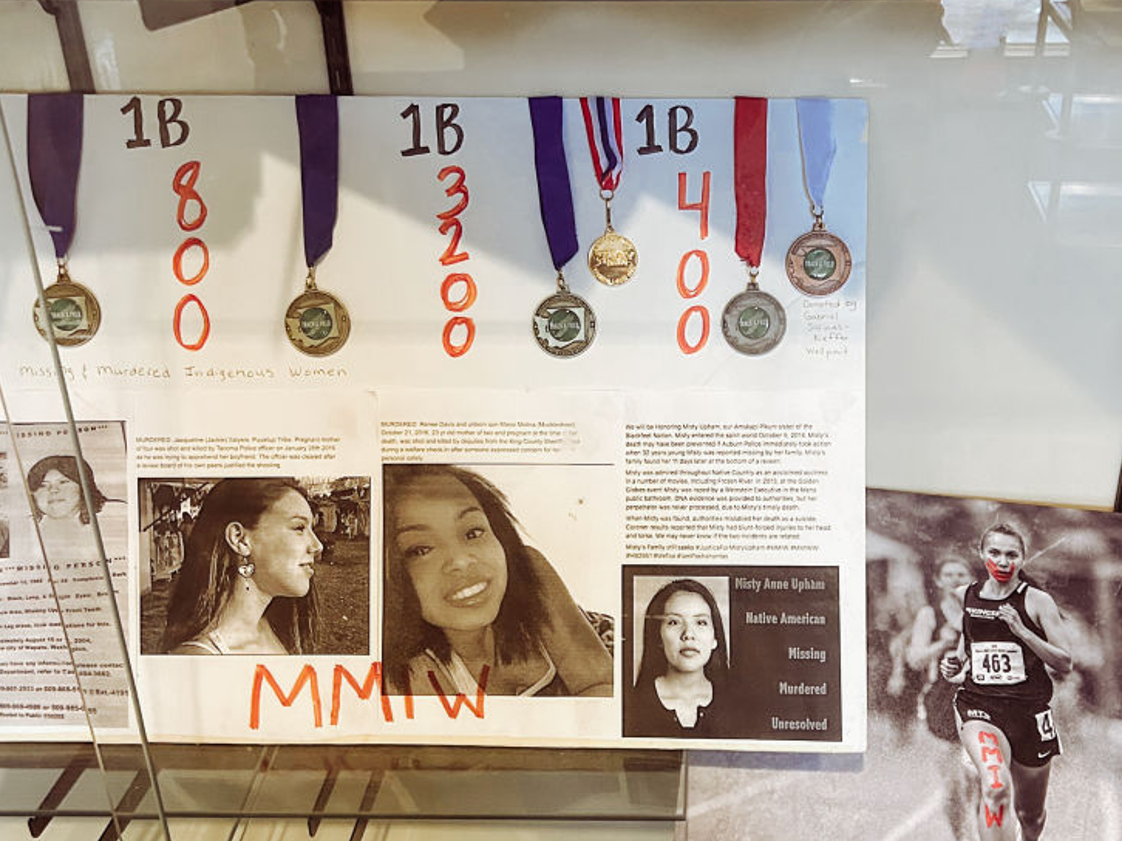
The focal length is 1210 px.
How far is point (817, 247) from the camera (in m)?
0.892
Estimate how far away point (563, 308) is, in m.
0.890
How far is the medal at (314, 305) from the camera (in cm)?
89.0
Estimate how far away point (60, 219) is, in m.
0.880
